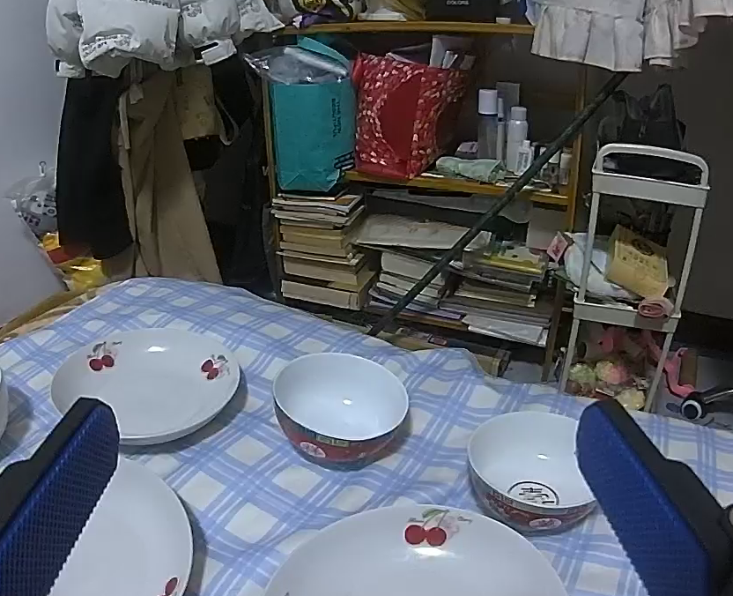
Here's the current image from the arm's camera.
How far would I have to move to get from the spot at (631, 373) to the spot at (541, 346) in a straight line? Use centimetres. Return JSON.
Answer:
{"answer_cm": 21.0}
How far does the spot at (584, 281) lie from the point of view of this shot? Use centimetres. Return JSON.
Answer:
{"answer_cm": 88.5}
Tell me which of the spot at (586, 215) and the spot at (293, 577) is more distant from the lens. Return JSON.
Answer:
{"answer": "spot at (586, 215)"}
Need to know if the spot at (512, 30) is further from the camera than the spot at (541, 346). Return JSON.
Answer:
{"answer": false}
What is the distance between the camera and the spot at (711, 152)? Use centimetres. Return JSON.
Answer:
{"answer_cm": 105.4}
At what distance from the camera does the spot at (631, 373) appear? Use centimetres. Return JSON.
Answer:
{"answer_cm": 102.0}
